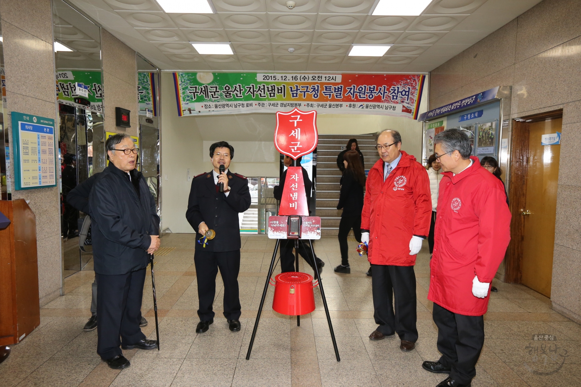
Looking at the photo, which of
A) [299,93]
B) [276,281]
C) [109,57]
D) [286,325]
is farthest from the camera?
[299,93]

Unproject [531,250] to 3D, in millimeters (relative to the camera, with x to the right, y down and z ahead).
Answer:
(2865, 673, 4230)

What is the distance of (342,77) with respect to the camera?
261 inches

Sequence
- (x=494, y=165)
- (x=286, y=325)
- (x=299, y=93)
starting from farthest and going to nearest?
1. (x=299, y=93)
2. (x=494, y=165)
3. (x=286, y=325)

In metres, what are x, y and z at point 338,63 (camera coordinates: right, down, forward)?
(0.83, -2.25, 6.15)

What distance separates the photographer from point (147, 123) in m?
6.33

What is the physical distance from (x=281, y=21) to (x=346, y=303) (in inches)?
137

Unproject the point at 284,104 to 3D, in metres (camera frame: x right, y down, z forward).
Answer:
(-0.12, -1.66, 6.64)

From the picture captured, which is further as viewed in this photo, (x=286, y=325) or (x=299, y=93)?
(x=299, y=93)

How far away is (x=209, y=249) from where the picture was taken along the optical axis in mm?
2924

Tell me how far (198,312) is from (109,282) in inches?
34.2

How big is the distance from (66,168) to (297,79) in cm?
411

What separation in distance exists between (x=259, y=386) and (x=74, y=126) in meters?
3.71

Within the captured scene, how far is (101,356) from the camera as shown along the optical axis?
248 centimetres

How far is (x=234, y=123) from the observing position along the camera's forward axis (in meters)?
8.40

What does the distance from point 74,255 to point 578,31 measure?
5939mm

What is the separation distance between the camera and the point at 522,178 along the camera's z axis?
4.33 metres

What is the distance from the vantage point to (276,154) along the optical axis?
8.89 metres

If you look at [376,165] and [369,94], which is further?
[369,94]

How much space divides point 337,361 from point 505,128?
3520 mm

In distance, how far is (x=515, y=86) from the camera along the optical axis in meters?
4.25

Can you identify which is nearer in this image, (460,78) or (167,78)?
(460,78)

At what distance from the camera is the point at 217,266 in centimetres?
307
